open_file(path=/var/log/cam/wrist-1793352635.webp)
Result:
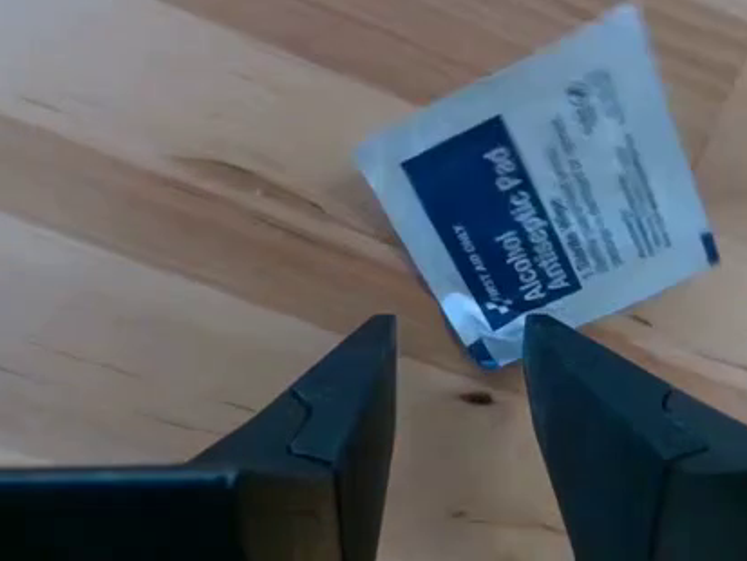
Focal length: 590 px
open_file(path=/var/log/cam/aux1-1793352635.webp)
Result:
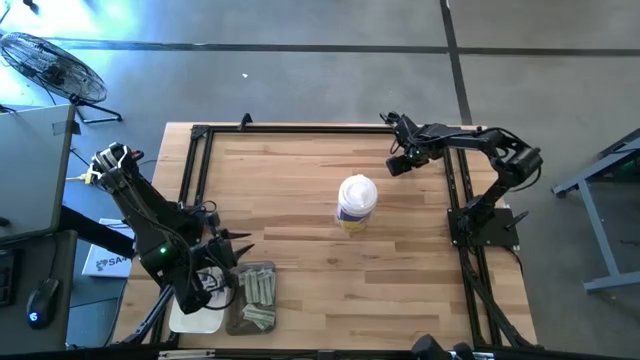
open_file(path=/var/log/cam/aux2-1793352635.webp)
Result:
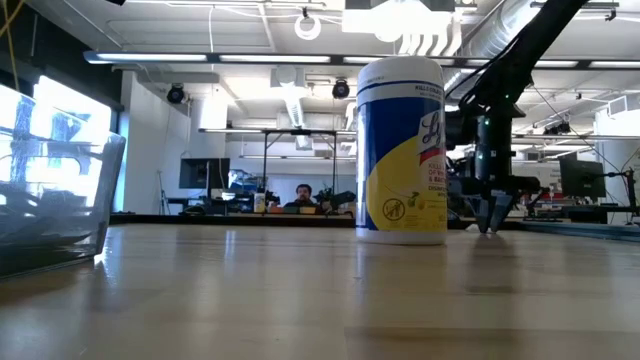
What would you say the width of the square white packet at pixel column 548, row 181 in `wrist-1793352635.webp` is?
0.05 m
